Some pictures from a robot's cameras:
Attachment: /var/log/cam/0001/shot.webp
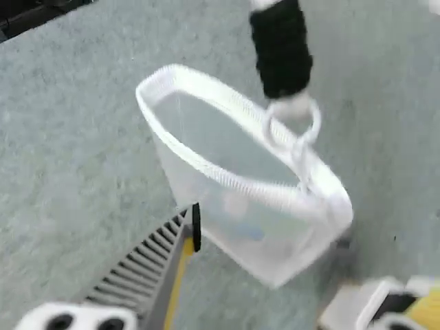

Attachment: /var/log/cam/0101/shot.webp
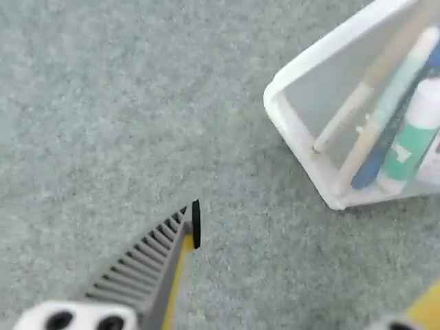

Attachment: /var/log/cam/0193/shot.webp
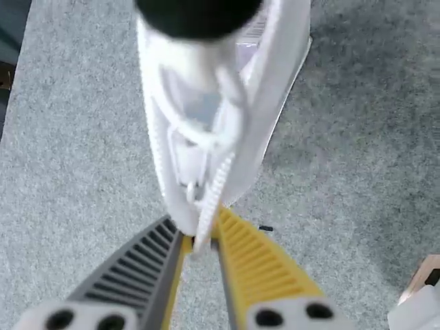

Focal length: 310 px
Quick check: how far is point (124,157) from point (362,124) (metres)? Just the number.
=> 0.232
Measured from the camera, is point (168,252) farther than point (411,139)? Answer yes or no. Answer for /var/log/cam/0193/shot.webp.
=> No.
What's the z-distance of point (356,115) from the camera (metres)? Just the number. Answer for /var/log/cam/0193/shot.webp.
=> 0.248
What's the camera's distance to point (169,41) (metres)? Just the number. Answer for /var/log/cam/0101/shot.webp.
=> 0.297
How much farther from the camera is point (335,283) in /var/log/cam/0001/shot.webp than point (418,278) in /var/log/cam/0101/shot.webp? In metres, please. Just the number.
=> 0.071
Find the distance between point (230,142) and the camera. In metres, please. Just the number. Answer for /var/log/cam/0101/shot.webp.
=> 0.283
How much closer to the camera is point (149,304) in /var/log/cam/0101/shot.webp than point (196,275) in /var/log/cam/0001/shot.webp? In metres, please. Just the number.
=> 0.247
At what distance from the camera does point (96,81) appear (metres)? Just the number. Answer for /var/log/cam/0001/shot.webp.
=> 0.415
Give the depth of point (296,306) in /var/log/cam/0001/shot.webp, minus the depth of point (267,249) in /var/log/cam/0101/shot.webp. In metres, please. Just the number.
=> 0.057
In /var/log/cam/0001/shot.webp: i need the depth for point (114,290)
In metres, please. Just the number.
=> 0.084
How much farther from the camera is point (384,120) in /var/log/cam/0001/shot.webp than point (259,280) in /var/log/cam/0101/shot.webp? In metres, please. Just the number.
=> 0.175
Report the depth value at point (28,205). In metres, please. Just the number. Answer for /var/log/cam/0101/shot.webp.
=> 0.267
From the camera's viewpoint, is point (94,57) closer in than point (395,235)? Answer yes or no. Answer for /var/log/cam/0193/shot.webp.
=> No.
